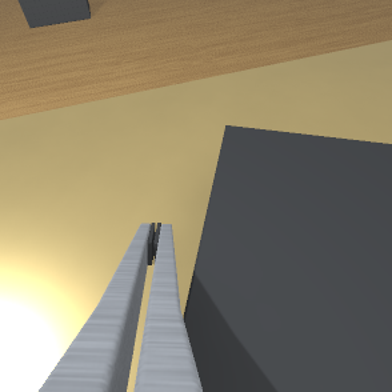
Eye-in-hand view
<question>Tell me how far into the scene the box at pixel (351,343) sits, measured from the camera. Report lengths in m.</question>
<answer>0.085</answer>
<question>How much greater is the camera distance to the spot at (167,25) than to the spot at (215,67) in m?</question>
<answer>0.406</answer>
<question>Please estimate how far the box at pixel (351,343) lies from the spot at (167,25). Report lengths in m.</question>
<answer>2.235</answer>
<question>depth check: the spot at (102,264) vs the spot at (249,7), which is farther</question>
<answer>spot at (249,7)</answer>
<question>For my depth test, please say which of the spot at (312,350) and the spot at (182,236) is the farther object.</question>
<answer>spot at (182,236)</answer>
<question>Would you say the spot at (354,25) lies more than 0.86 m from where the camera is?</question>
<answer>Yes.</answer>
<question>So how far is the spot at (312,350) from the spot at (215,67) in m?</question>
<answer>1.568</answer>
